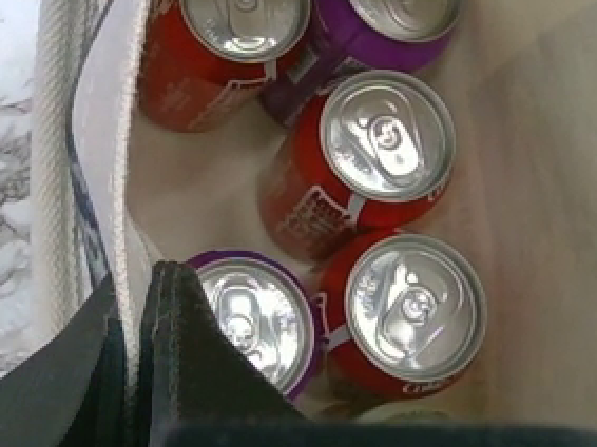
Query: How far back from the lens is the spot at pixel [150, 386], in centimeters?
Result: 9.0 centimeters
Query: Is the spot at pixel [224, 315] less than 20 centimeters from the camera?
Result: No
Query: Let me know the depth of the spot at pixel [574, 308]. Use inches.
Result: 12.5 inches
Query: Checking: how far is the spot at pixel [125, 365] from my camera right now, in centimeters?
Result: 9.6 centimeters
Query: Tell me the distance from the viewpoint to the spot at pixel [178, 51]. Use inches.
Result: 12.8 inches
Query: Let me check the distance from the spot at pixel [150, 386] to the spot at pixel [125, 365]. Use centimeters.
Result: 0.7 centimeters
